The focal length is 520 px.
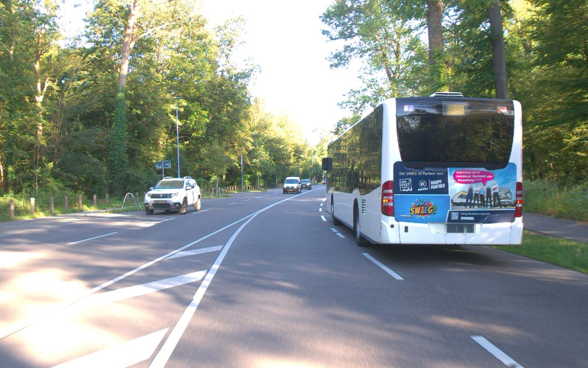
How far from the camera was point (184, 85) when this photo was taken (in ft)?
205

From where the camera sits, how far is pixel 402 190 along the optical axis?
26.5 ft

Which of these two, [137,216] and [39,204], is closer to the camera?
[137,216]

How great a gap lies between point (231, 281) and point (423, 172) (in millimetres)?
3431

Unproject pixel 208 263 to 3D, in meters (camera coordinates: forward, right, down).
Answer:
(9.85, -1.63, 1.43)

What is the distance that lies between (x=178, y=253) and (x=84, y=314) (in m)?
5.06

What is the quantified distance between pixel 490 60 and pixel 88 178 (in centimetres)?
2838

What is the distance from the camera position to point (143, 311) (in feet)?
20.4

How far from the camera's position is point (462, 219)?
8257 millimetres

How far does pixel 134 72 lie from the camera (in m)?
50.6

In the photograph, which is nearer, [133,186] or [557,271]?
[557,271]

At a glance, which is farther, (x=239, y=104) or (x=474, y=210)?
(x=239, y=104)

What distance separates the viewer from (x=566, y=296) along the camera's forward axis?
270 inches

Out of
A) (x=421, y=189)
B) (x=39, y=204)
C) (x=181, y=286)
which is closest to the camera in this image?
(x=181, y=286)

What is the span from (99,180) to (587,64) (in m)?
31.8

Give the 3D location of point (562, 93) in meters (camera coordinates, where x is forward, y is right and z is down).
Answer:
(26.33, 13.71, -4.42)

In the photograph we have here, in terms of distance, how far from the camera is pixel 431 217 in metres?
8.26

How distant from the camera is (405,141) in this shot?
27.0 ft

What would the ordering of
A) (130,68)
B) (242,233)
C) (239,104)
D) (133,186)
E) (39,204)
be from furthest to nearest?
(239,104)
(130,68)
(133,186)
(39,204)
(242,233)

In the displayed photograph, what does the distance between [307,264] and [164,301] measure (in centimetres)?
344

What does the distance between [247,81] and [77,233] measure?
51454 millimetres

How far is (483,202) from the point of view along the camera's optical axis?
8.27 metres

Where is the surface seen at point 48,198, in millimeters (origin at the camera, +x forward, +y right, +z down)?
(27953, -13177, 756)
